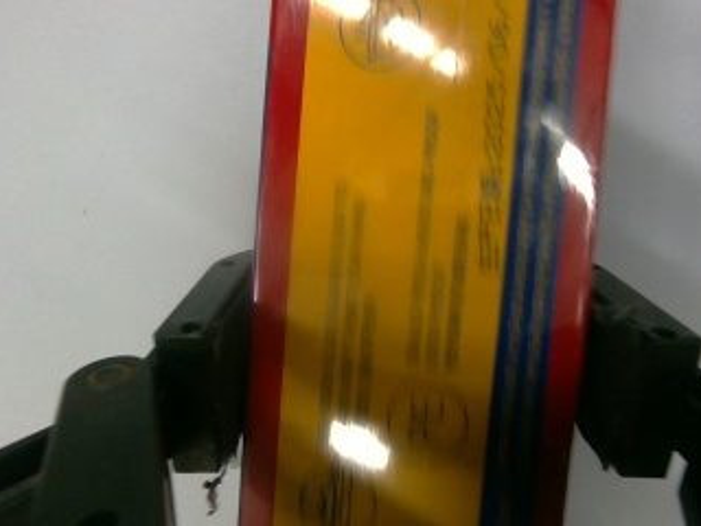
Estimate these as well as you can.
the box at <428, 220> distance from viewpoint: 7.2 cm
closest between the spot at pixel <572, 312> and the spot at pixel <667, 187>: the spot at pixel <572, 312>
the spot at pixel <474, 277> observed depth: 7.2 cm
